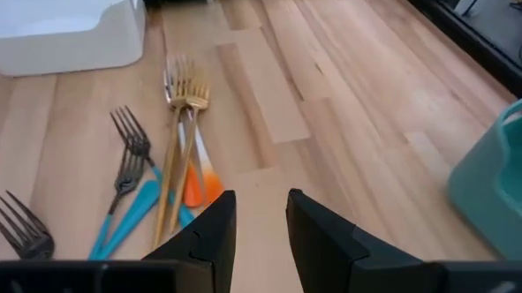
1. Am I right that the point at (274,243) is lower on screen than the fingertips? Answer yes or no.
yes
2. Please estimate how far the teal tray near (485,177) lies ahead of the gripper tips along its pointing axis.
9.0 centimetres
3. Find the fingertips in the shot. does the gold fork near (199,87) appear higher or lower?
higher
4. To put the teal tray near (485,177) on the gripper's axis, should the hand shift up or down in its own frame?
down
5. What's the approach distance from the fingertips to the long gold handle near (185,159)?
16.5 centimetres
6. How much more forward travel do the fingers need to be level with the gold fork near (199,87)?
24.3 centimetres
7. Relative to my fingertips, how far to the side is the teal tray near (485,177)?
16.8 centimetres right
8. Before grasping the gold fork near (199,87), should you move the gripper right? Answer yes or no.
no
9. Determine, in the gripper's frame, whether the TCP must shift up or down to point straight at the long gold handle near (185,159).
down
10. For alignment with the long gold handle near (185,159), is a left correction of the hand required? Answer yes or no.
yes
